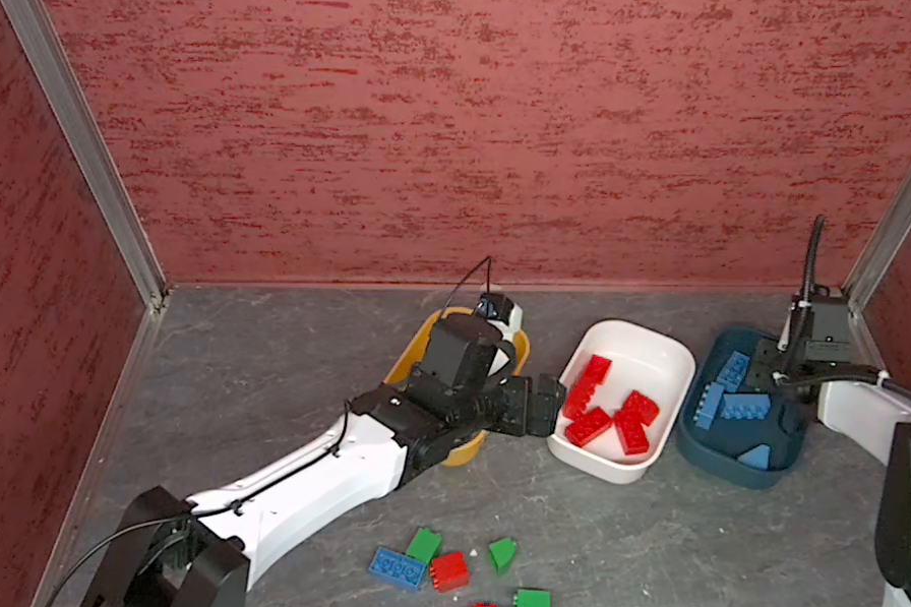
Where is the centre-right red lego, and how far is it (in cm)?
(587, 429), 104.4 cm
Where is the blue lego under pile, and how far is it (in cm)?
(405, 573), 91.0 cm
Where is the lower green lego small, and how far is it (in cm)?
(502, 554), 91.6 cm
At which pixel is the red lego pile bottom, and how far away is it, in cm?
(450, 572), 91.8 cm
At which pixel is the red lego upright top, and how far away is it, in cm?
(639, 412), 106.0 cm
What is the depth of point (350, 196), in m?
1.13
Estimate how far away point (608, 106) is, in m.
1.00
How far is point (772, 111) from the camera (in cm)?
100.6
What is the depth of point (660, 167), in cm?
107.4
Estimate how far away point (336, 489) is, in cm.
56.0
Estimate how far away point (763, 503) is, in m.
0.99
